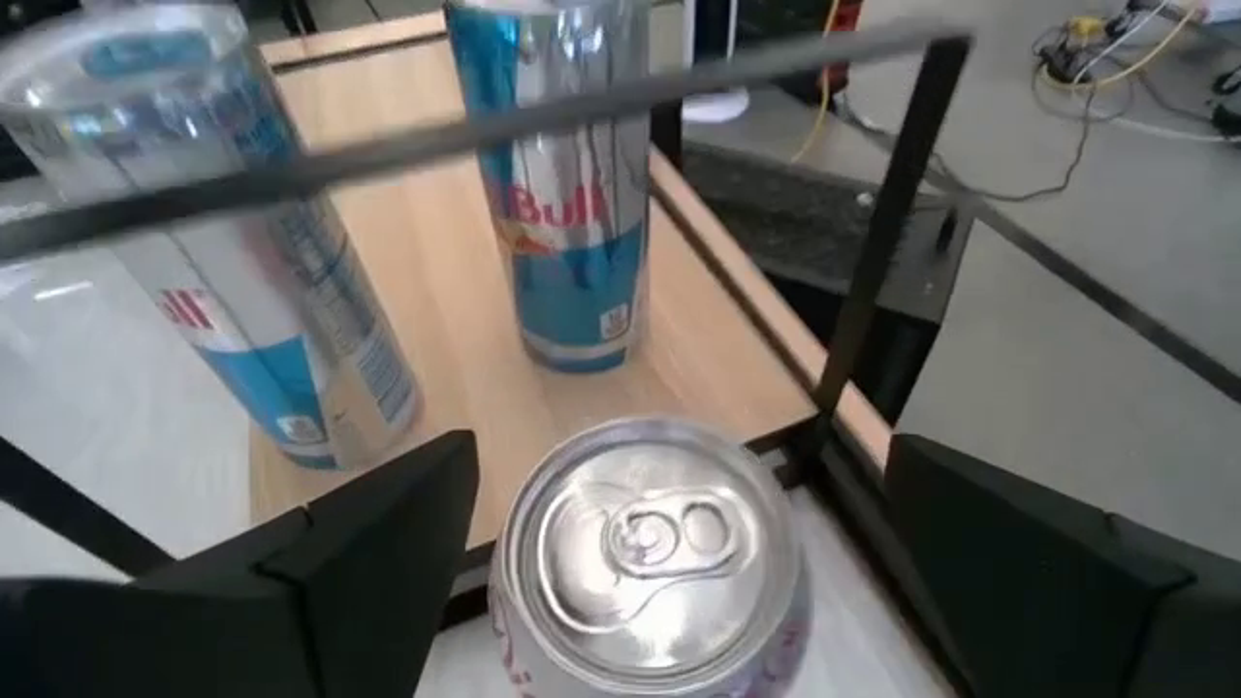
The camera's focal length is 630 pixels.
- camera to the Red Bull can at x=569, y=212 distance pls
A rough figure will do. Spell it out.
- eighteen centimetres
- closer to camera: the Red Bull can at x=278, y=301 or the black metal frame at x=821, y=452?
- the Red Bull can
